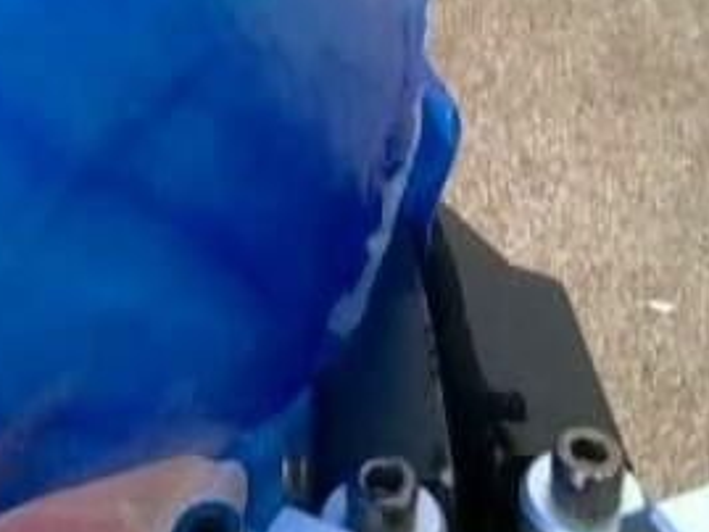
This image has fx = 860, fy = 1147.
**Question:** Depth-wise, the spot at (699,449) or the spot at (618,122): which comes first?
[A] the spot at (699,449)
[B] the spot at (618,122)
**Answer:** A

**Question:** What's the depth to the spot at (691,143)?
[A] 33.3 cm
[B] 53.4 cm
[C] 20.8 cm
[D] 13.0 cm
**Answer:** A

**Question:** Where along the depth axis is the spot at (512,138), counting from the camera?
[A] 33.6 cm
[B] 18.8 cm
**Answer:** A

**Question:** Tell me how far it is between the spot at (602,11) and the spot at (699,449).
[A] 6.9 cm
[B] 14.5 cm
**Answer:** B

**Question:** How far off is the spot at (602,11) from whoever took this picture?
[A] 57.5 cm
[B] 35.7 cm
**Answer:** B

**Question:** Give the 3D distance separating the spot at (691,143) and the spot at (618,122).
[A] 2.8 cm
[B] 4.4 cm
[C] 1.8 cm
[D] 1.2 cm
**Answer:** A

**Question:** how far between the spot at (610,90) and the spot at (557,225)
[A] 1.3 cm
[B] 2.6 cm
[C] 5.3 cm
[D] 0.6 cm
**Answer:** C

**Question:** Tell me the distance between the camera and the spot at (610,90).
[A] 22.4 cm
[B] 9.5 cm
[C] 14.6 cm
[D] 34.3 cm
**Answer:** D

